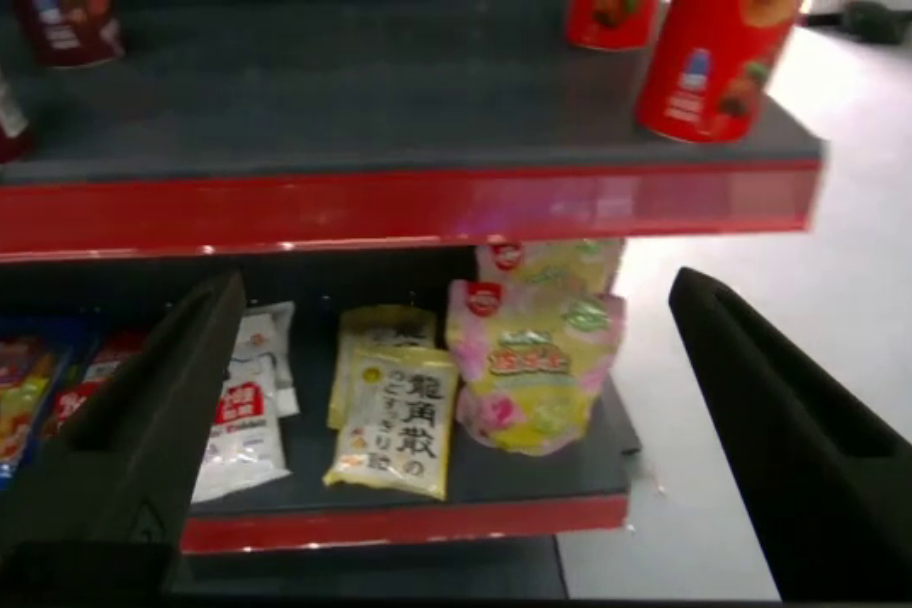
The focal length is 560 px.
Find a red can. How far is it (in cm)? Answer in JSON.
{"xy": [720, 68], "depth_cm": 28.7}
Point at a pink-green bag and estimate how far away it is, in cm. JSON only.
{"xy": [531, 368], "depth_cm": 58.2}
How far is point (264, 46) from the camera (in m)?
0.436
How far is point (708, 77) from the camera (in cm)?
29.0
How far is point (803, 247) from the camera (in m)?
1.817
